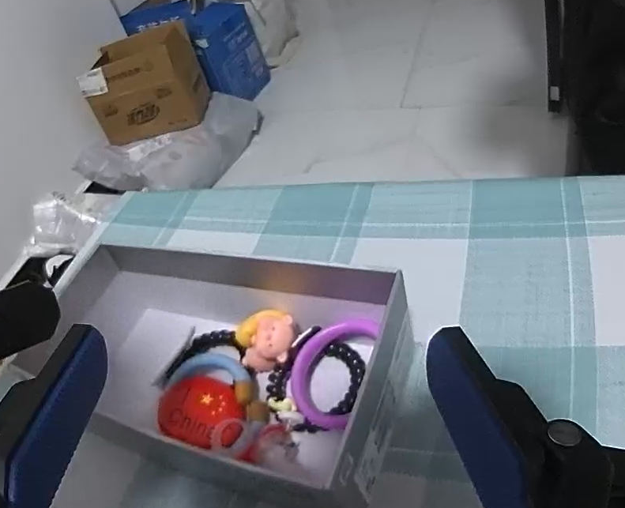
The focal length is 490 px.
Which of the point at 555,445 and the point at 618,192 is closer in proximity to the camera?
the point at 555,445

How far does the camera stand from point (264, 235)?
33.8 centimetres

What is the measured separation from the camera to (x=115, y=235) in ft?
1.241

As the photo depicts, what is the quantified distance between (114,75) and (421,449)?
1.085m

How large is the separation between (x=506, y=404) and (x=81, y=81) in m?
1.193

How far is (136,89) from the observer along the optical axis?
104.7 centimetres

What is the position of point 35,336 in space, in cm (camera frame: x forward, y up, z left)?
(12.4, -2.6, 8.0)

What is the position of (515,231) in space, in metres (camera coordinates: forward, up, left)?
(0.276, 0.011, -0.123)

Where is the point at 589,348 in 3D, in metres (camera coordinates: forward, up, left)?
(0.209, -0.049, -0.136)

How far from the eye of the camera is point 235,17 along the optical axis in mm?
1267

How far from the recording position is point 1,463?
0.062m

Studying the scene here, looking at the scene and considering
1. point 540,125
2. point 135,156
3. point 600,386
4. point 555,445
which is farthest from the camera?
point 135,156

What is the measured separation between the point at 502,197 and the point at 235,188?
204 mm

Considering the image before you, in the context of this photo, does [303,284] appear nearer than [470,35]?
Yes

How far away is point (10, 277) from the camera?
38.42 inches

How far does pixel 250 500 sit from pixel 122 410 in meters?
0.098

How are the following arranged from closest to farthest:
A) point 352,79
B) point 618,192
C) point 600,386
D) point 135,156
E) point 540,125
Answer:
point 600,386 → point 618,192 → point 540,125 → point 135,156 → point 352,79

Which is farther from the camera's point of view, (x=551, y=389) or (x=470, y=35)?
(x=470, y=35)

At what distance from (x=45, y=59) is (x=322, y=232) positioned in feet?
3.439

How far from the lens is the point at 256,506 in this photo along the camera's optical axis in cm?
20.3

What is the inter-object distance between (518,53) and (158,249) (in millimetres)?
1319

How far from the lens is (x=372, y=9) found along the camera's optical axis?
173.0 centimetres

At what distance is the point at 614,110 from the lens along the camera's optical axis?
0.381m
